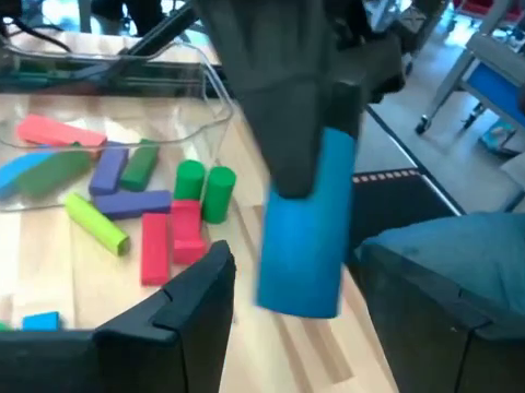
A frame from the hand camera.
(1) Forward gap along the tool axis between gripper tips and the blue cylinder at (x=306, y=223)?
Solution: 0.6 centimeters
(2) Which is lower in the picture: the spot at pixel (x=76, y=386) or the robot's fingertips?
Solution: the spot at pixel (x=76, y=386)
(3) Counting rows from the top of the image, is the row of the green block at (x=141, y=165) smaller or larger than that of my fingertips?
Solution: smaller
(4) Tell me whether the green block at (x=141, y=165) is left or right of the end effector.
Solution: left
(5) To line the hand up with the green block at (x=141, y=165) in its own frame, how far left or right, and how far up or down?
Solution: left 13.9 centimeters, then down 3.6 centimeters
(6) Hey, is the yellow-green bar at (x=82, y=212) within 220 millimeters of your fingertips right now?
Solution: no
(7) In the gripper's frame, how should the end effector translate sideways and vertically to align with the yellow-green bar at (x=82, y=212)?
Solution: left 18.4 centimeters, then down 7.0 centimeters
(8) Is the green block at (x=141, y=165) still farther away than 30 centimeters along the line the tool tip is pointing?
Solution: no
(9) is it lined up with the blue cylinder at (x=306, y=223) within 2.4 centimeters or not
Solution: yes
